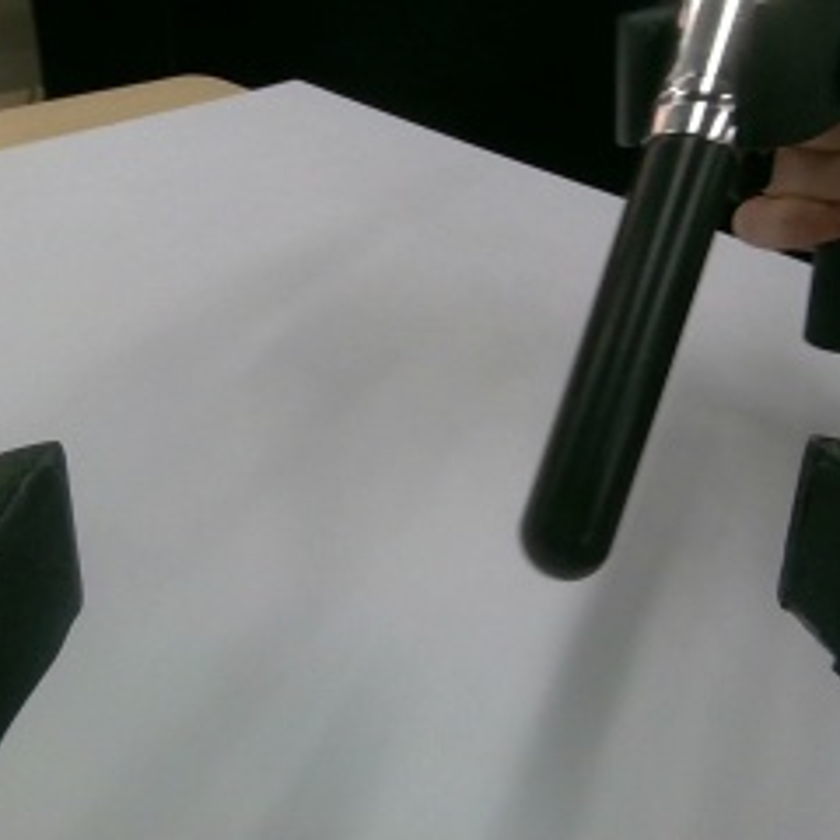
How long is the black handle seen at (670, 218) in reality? About 8 cm
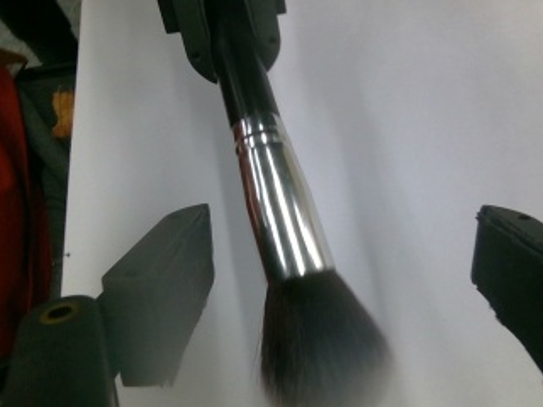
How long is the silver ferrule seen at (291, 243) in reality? About 5 cm
